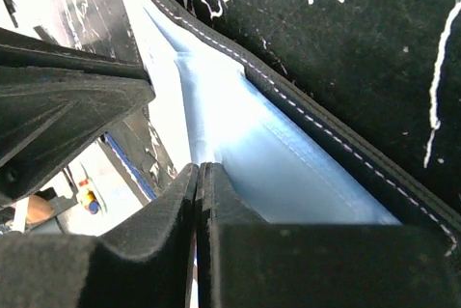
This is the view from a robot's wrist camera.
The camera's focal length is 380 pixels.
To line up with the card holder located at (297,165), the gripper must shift right.
